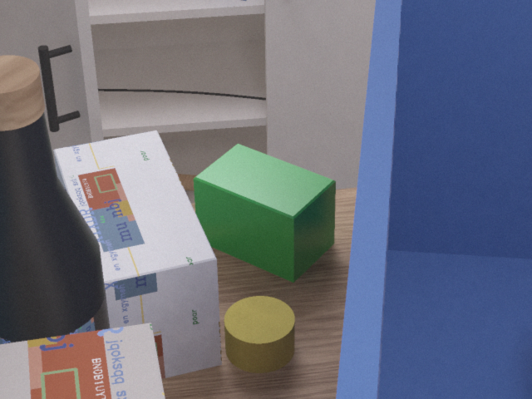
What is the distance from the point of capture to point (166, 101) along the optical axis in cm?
176.5

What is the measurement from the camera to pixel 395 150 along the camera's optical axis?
703 mm

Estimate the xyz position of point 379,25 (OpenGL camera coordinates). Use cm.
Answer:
(5.0, 7.6, -52.7)

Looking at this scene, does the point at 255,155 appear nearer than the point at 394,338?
No

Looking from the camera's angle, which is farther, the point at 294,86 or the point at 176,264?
the point at 294,86

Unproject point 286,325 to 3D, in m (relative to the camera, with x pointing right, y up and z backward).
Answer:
(0.011, -0.069, -0.664)

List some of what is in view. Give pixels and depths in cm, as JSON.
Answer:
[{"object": "cylinder", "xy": [259, 334], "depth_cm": 65.9}, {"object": "box", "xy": [148, 246], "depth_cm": 63.4}]

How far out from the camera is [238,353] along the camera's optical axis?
0.66m

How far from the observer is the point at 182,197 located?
669 millimetres

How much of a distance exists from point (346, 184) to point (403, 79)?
1121mm

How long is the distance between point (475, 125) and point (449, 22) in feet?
0.22

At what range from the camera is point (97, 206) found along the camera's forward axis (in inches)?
26.11

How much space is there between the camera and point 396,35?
1.706ft

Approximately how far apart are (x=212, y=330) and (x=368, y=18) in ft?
3.42

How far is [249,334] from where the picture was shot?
65.9 centimetres

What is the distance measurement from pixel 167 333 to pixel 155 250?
0.05m

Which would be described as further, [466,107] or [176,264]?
[466,107]

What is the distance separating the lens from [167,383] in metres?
0.66
